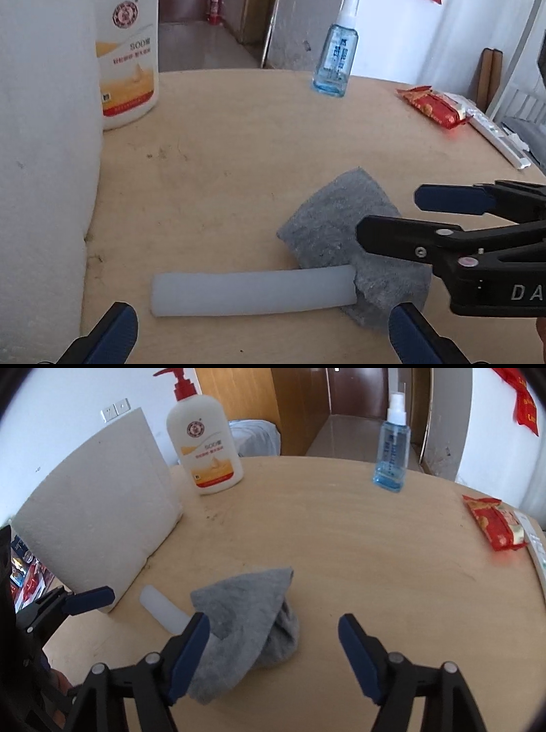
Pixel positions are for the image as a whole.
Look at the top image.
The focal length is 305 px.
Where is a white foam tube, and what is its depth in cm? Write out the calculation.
Location: (256, 294)
Edge pixels: (252, 271), (254, 315)
Apparent span = √((254 - 252)² + (315 - 271)²) = 44 px
True span ≈ 2.3 cm
Distance = focal length × true span / apparent span = 305 × 2.3 / 44 = 15.9 cm
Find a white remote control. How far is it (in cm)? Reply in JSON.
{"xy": [502, 140], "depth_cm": 36.1}
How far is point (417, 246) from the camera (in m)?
0.117
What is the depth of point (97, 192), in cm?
19.1
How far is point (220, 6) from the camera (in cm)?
298.4
